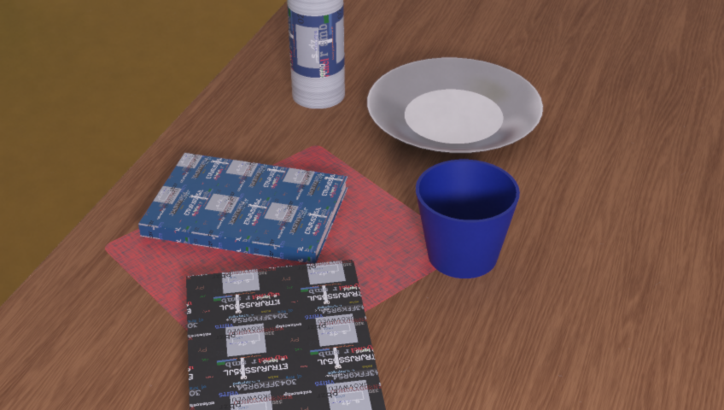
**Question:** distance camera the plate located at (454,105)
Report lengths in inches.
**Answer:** Roughly 46.0 inches

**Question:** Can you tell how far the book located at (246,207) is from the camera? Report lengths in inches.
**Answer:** Roughly 39.6 inches

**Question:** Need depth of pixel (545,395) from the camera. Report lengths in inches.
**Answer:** Roughly 33.1 inches

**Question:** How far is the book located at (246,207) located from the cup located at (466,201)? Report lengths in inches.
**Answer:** Roughly 8.3 inches

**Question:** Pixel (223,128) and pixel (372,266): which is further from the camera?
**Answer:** Pixel (223,128)

